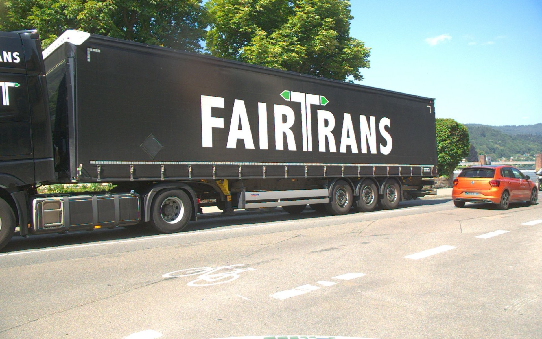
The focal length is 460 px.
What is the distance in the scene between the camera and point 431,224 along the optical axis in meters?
11.4

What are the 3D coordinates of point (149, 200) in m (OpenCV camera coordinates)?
(-2.76, 0.70, 9.99)

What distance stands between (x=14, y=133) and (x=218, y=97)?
459 cm

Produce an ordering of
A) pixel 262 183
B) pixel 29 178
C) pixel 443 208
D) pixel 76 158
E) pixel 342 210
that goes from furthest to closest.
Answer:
pixel 443 208 → pixel 342 210 → pixel 262 183 → pixel 76 158 → pixel 29 178

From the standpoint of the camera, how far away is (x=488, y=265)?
6.97 metres

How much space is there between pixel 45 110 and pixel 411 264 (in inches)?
281

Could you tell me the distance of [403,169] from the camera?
640 inches

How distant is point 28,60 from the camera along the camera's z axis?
8624mm

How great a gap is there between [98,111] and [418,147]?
1184cm

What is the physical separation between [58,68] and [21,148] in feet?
7.17

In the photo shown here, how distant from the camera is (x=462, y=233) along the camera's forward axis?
9.93 m

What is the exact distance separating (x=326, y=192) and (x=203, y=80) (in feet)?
16.5

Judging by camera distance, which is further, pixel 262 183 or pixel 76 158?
pixel 262 183

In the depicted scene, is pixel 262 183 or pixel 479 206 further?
pixel 479 206

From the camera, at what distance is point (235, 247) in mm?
8421

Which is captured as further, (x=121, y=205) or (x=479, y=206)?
(x=479, y=206)

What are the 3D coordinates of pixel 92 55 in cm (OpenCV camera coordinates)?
(-374, -217, 930)

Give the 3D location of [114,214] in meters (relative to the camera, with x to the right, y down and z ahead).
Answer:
(-3.33, 0.94, 9.46)

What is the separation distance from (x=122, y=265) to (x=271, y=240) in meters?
3.17

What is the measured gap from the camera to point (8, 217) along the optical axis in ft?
26.9

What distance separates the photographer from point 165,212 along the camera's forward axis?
10.5 metres

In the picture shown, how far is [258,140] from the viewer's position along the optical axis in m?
11.9

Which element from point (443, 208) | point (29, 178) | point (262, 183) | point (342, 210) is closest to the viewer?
point (29, 178)
